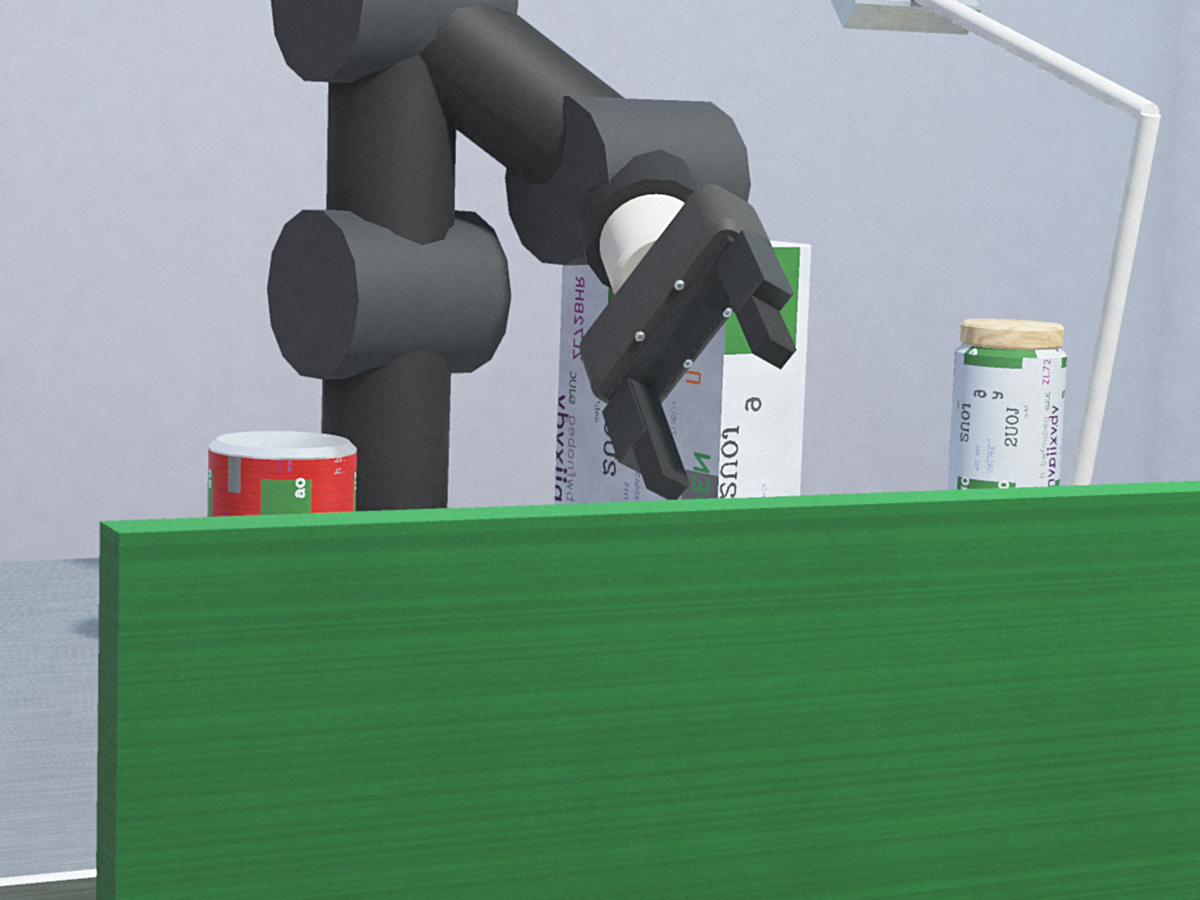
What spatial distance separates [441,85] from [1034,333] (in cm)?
50.3

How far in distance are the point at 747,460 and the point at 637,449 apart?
25.9 cm

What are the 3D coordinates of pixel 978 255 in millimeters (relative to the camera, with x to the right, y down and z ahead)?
(691, -355, 4776)

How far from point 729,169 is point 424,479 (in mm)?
240

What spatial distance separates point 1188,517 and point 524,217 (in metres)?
0.679

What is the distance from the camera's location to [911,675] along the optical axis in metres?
0.791

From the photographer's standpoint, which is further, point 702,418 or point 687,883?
point 702,418

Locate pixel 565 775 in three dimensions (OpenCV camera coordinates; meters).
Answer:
(-0.010, 0.093, 0.745)

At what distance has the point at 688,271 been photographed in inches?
51.38

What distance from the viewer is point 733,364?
151.5 centimetres

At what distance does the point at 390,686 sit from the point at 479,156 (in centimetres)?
354.8

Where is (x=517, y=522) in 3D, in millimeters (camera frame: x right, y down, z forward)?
(-23, 20, 728)

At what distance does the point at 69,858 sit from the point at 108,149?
3.044 meters

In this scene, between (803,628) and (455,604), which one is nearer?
(455,604)

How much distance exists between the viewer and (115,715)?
2.255 feet

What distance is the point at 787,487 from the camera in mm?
1553

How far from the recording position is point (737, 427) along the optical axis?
4.997 ft

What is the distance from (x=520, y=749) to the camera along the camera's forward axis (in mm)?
738

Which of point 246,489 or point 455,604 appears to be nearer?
point 455,604

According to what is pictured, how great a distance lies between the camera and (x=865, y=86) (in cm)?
459.6

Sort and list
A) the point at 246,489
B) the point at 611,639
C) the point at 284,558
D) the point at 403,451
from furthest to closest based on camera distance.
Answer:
the point at 403,451 → the point at 246,489 → the point at 611,639 → the point at 284,558

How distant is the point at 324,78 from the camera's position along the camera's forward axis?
55.22 inches

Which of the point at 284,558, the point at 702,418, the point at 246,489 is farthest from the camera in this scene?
the point at 702,418
